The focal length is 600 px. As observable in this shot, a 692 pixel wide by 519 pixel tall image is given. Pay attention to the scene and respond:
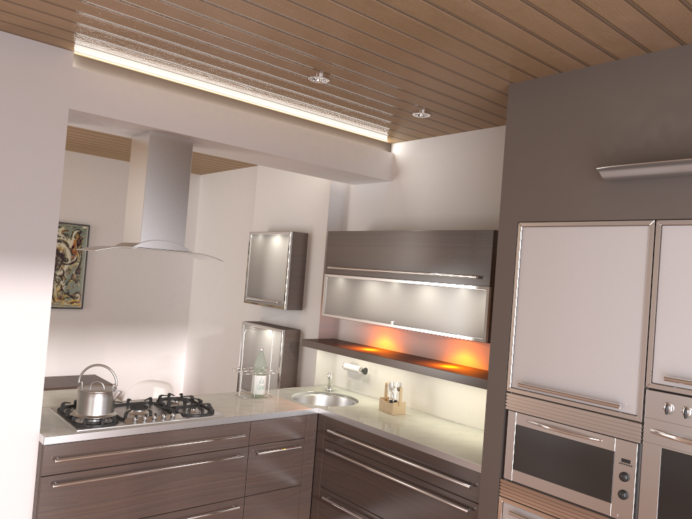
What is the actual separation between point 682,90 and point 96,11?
2.25 meters

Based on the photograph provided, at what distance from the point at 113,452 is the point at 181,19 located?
2015mm

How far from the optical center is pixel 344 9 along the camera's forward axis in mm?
2150

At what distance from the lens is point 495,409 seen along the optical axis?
2.73 meters

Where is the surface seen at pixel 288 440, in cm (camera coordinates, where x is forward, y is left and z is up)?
(363, 35, -110)

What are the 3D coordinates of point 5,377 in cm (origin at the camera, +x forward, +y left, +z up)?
(269, 153, -53)

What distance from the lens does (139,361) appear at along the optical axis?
6087 millimetres

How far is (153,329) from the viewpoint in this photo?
6168 mm

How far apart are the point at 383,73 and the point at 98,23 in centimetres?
125

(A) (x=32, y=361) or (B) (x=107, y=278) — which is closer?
(A) (x=32, y=361)

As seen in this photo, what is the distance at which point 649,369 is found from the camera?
7.35 ft

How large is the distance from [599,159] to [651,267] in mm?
488

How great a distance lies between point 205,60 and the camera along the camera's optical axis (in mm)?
2809

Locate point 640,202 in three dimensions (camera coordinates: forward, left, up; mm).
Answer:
(2308, -1136, 220)

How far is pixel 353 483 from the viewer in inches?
137

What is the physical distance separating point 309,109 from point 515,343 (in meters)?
1.80

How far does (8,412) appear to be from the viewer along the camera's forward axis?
270cm

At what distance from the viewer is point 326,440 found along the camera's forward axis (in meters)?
3.69

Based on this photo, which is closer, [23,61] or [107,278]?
[23,61]

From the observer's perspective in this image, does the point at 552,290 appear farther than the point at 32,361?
No

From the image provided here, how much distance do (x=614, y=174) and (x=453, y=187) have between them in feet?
4.98

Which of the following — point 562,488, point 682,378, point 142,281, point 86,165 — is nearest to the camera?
point 682,378

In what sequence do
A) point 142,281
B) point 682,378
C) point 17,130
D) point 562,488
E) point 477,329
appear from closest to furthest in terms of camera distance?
point 682,378 < point 562,488 < point 17,130 < point 477,329 < point 142,281
